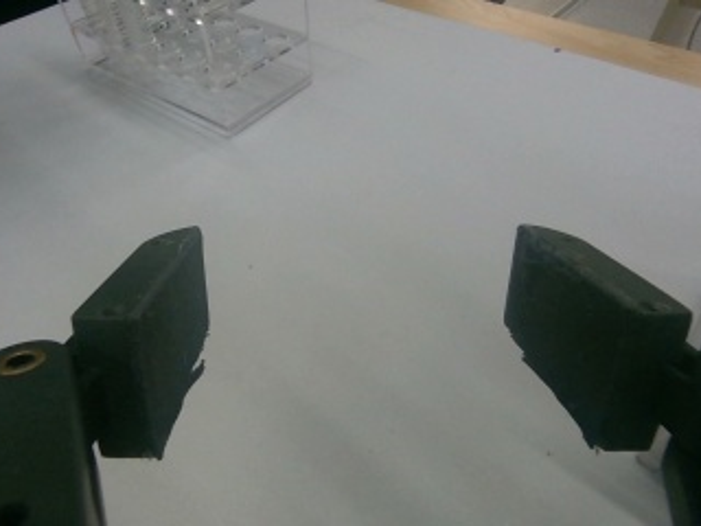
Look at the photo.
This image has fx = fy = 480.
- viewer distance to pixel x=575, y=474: 163 millimeters
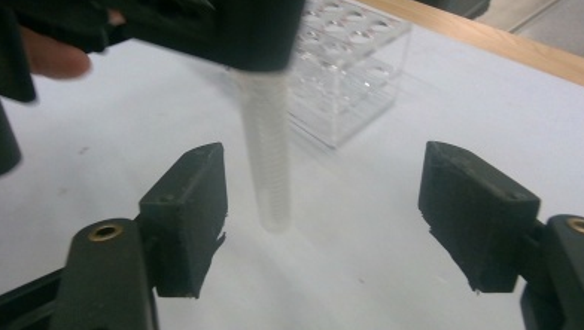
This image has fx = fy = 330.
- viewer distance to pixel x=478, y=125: 261 millimeters
